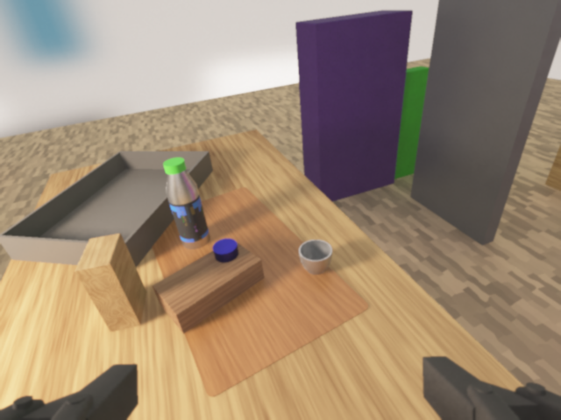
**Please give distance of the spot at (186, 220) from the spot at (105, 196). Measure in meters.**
0.318

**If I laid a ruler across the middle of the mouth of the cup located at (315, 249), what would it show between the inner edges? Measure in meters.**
0.043

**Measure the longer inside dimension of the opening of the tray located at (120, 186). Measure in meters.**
0.332

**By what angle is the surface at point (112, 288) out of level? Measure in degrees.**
90

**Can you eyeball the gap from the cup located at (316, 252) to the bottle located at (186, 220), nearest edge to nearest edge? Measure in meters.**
0.168

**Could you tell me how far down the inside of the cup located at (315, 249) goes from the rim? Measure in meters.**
0.029

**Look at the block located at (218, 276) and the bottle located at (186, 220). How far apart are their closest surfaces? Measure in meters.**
0.063

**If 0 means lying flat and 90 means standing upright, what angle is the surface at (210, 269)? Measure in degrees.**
0

